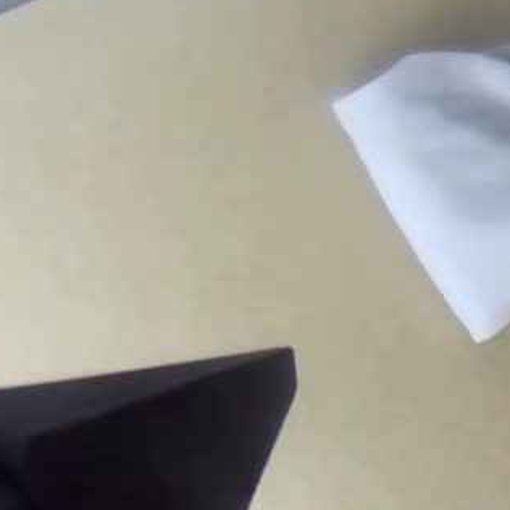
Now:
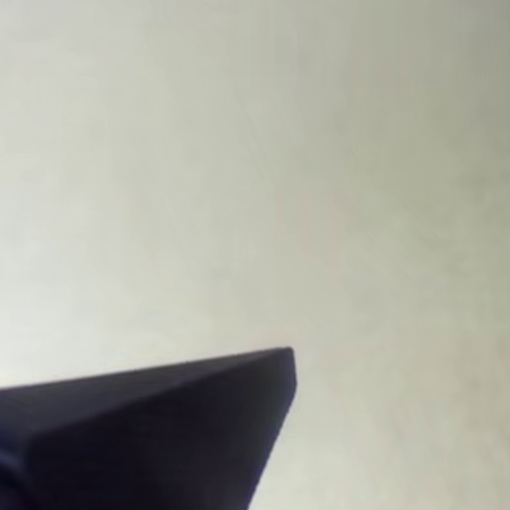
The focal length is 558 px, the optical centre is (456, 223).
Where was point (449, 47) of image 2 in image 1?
[112, 296]
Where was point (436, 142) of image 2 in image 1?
hidden
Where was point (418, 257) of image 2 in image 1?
out of view
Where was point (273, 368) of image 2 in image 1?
on the gripper
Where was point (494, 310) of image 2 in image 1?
out of view
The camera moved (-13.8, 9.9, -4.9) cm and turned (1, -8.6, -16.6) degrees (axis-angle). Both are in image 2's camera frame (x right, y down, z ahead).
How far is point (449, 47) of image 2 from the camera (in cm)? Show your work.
Same point in image 1: (112, 296)
Lens distortion: too large to triangulate
Estimated depth ≈ 31.7 cm
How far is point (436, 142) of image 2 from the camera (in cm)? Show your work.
Same point in image 1: hidden, so can't triangulate
Estimated depth ≈ 29.6 cm
